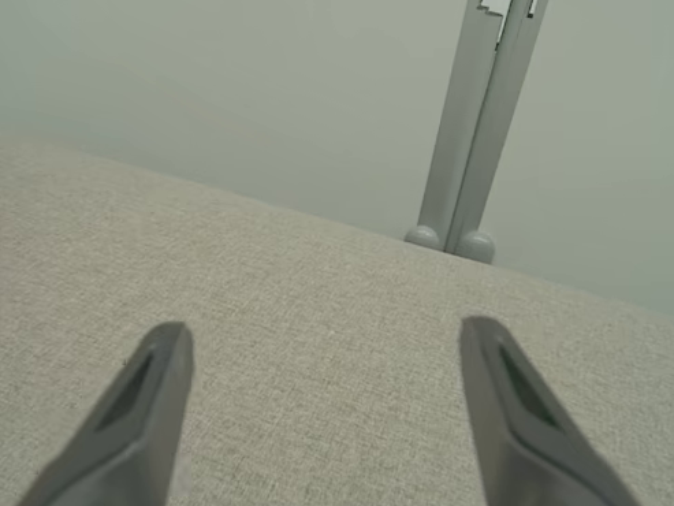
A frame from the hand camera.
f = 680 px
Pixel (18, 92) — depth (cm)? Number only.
79.0

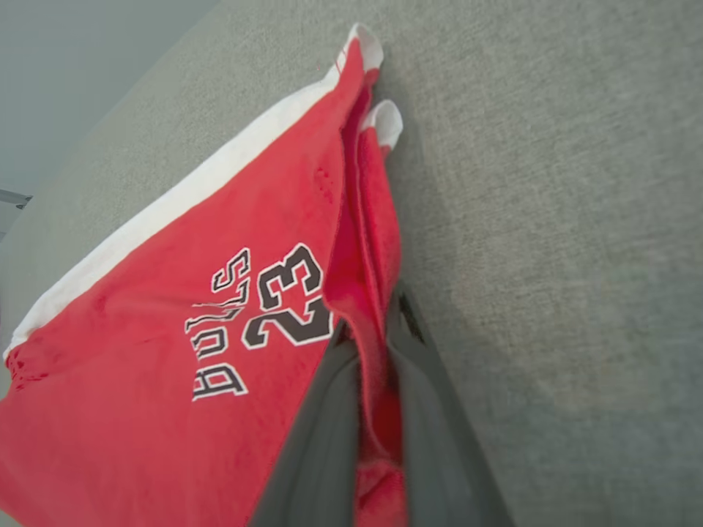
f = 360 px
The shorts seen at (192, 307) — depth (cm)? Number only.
15.5

